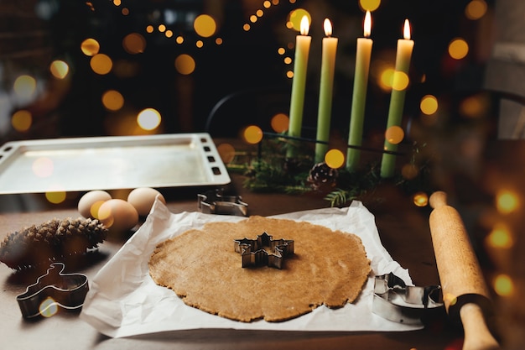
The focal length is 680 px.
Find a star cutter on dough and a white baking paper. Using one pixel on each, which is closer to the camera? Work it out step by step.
Star cutter on dough: at (262, 254), depth ≈ 82.7 cm
White baking paper: at (165, 311), depth ≈ 74.1 cm
Comparison: 74.1 < 82.7
Closer: white baking paper
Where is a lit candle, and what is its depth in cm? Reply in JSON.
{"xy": [360, 95], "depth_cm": 105.3}
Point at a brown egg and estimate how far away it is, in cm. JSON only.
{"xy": [118, 215], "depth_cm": 91.0}
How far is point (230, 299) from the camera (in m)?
0.755
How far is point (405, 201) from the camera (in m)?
1.018
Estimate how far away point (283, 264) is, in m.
0.828
